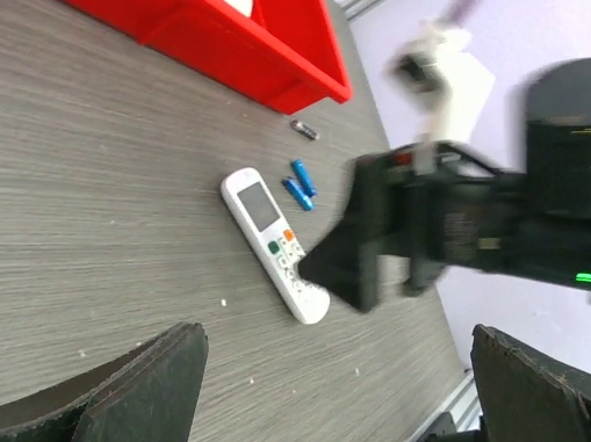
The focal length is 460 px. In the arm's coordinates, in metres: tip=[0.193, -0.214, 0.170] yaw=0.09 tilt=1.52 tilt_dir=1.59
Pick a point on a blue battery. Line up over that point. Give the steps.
Blue battery: pixel (297, 167)
Spot straight below the gripper: (72, 423)
Error right in the picture ≈ 0.135 m
Error up in the picture ≈ 0.305 m
Picture right, in the arm's axes = (cos(yaw), sin(yaw)) = (cos(0.09), sin(0.09)) = (0.996, 0.090)
Picture up, in the arm's axes = (-sin(yaw), cos(yaw)) = (-0.090, 0.996)
Move = error right × picture right + error up × picture up = 0.135 × (0.996, 0.090) + 0.305 × (-0.090, 0.996) = (0.107, 0.316) m
New position = tip + move = (0.193, -0.214) + (0.107, 0.316) = (0.300, 0.102) m
Distance to move = √(0.107² + 0.316²) = 0.334 m
Lined up before moving (within 0.02 m)? 0.334 ≥ 0.02, so no
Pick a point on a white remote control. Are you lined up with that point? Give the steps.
White remote control: pixel (249, 200)
Spot straight below the gripper: (72, 423)
Error right in the picture ≈ 0.070 m
Error up in the picture ≈ 0.198 m
Picture right, in the arm's axes = (cos(yaw), sin(yaw)) = (cos(0.09), sin(0.09)) = (0.996, 0.090)
Picture up, in the arm's axes = (-sin(yaw), cos(yaw)) = (-0.090, 0.996)
Move = error right × picture right + error up × picture up = 0.070 × (0.996, 0.090) + 0.198 × (-0.090, 0.996) = (0.052, 0.204) m
New position = tip + move = (0.193, -0.214) + (0.052, 0.204) = (0.245, -0.010) m
Distance to move = √(0.052² + 0.204²) = 0.211 m
Lined up (within 0.02 m)? 0.211 ≥ 0.02, so no
